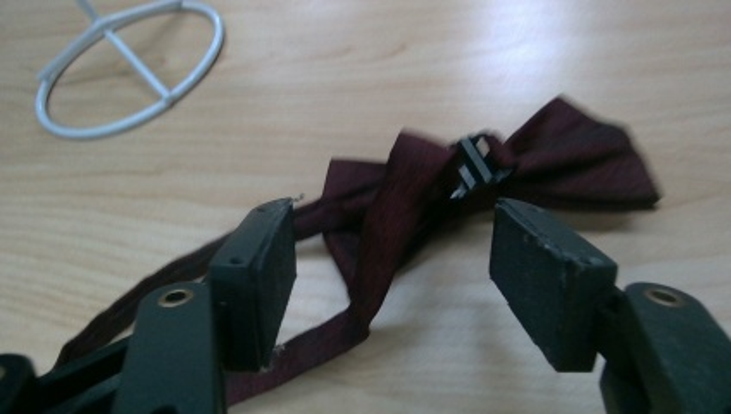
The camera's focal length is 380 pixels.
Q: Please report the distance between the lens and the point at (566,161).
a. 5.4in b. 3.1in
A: a
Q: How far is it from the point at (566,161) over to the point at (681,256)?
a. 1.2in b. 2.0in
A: b
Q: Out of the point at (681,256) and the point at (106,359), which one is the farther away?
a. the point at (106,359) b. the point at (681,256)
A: b
